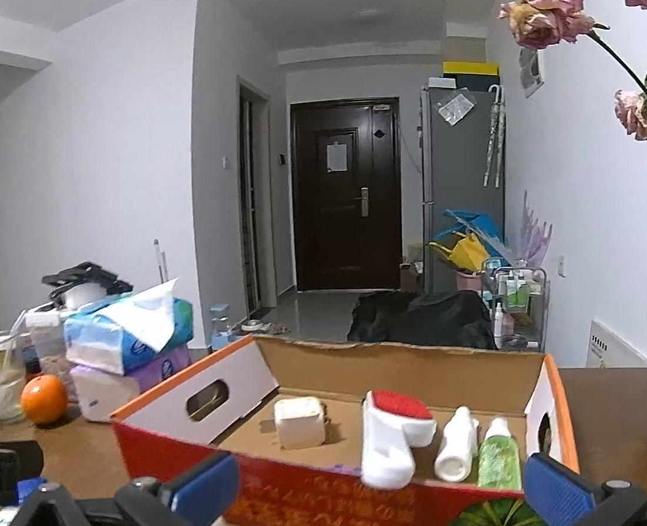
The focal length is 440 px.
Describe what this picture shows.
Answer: An open cardboard box holding a few small items, including bottles and a red-and-white brush-like object, sits on a table in front of two blue-tipped grippers, with a dark door and a grey fridge in the room behind.
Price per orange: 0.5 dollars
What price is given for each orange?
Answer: 0.5 dollars
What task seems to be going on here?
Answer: A robot with two grippers seems to be handling a cardboard box with small household items in it.
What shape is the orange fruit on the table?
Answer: The orange fruit is round.
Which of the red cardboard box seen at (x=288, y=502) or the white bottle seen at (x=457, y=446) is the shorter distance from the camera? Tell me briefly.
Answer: It's the red cardboard box.
